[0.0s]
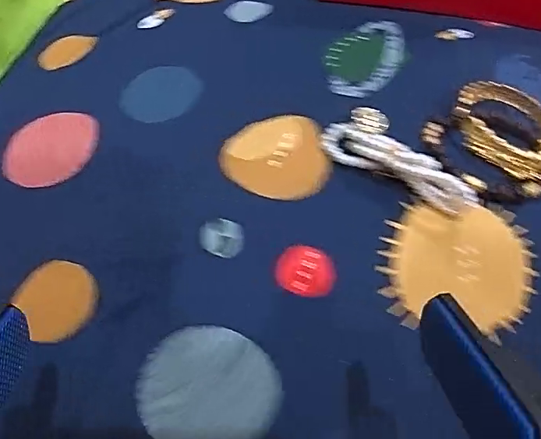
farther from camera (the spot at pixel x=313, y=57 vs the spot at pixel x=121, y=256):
spot at pixel x=313, y=57
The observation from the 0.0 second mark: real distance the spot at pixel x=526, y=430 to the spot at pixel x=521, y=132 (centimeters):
18.9
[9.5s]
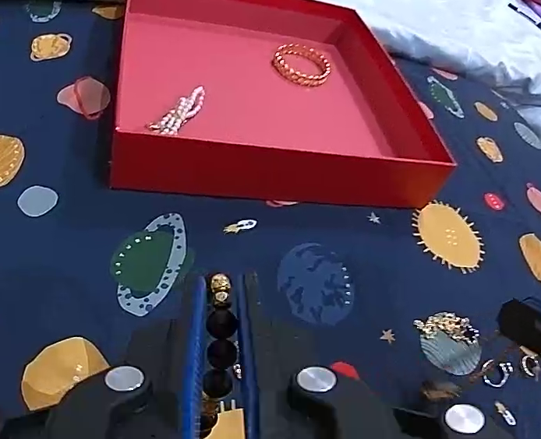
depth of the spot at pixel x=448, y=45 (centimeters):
55.5
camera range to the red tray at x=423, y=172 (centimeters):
33.2
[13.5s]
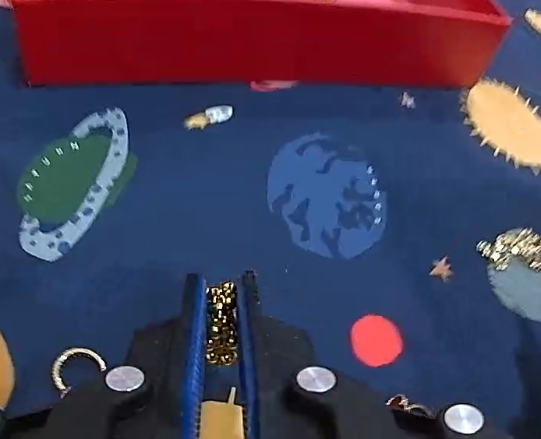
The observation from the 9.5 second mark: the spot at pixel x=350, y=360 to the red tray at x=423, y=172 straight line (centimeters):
14.5
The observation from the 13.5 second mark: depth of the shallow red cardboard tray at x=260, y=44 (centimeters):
19.9
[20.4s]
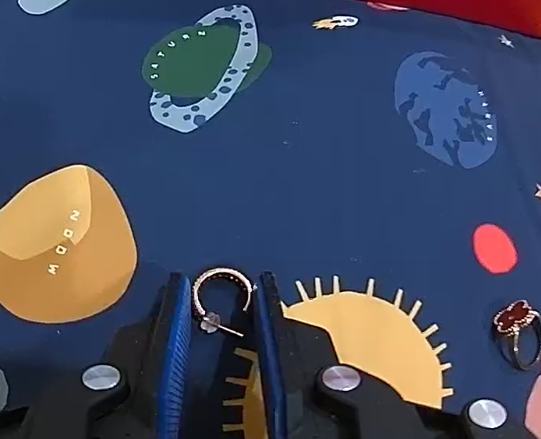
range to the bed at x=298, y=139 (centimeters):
16.2
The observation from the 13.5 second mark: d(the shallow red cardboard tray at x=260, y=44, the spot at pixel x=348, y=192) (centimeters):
7.4
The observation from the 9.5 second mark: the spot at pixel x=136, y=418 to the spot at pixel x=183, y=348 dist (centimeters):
2.0
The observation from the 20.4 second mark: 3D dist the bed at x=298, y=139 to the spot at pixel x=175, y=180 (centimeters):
4.6
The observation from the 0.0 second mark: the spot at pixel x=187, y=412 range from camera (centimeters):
15.1
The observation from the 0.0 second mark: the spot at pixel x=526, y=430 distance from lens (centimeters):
6.9
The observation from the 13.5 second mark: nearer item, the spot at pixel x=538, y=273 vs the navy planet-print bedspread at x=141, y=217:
navy planet-print bedspread at x=141, y=217
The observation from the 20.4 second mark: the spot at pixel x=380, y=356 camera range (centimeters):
13.4
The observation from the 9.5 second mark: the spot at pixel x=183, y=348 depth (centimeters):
9.3
